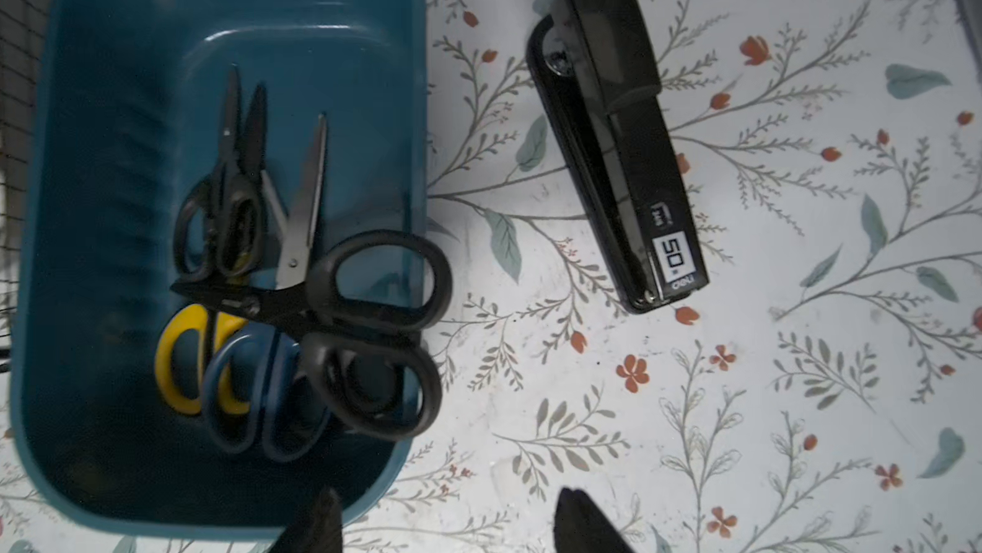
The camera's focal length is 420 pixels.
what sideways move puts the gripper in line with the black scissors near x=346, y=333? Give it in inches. 1.9 in left
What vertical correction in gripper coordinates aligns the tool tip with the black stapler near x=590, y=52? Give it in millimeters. 87 mm up
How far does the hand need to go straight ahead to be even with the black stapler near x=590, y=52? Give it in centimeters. 13.2 cm
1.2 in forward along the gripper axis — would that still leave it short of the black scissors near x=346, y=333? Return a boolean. true
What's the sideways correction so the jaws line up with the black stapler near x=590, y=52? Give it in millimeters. 50 mm right
